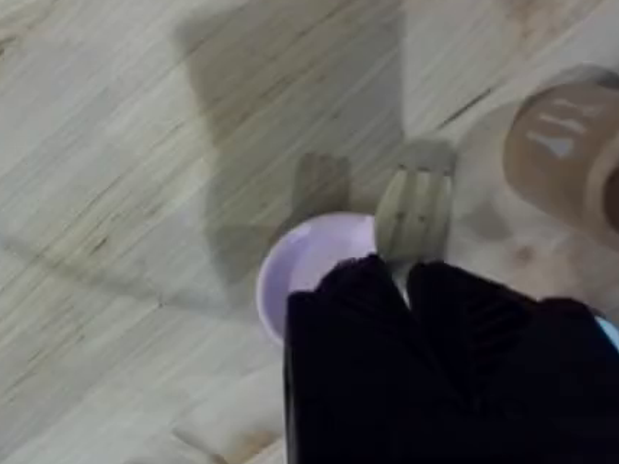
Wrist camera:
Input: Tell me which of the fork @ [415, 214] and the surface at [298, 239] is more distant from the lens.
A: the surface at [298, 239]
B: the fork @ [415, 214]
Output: A
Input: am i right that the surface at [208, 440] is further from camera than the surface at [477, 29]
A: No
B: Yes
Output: B
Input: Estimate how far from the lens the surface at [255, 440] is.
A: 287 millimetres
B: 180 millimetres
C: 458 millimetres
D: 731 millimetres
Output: A
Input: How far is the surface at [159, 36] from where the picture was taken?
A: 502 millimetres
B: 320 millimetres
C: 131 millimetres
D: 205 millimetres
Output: D
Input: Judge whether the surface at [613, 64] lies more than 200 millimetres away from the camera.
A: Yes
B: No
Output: A
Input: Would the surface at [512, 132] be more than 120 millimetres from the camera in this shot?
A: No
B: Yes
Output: B
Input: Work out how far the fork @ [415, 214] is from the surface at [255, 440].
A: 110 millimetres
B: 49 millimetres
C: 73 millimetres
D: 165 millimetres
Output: D
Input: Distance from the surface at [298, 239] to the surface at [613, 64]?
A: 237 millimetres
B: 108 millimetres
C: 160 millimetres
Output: C
